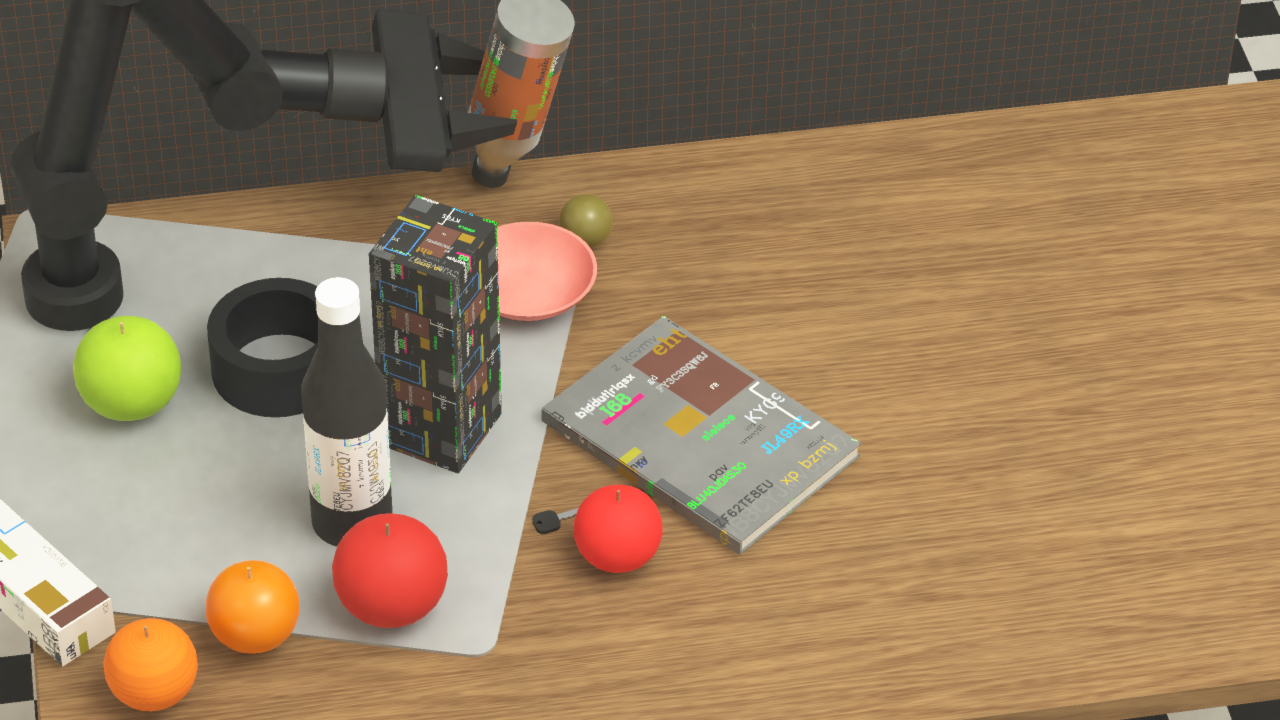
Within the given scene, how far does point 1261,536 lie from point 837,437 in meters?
0.32

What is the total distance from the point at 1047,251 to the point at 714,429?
0.35 meters

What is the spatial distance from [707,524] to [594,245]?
0.31 m

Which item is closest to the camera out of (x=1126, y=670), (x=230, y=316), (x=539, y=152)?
(x=1126, y=670)

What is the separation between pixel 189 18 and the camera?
8.894ft

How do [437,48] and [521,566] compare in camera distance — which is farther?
[437,48]

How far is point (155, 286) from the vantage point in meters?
2.86

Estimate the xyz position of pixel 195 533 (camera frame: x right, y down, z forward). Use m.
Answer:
(-0.327, 0.128, 2.678)

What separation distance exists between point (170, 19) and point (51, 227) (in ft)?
0.61

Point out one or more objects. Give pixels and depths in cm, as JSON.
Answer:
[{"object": "bottle", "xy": [344, 419], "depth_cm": 257.3}, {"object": "bowl", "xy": [541, 270], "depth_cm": 287.5}]

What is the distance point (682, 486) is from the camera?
2697mm

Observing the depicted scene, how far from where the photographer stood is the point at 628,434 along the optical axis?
8.971 feet

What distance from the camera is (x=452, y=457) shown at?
2.71 metres

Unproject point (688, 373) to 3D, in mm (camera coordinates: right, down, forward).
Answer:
(37, 10, 2781)

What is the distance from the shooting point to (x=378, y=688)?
2.58 m

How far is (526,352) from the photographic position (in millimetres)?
2815

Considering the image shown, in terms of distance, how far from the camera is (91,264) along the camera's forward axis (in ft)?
9.21

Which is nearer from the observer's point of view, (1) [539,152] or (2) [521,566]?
(2) [521,566]
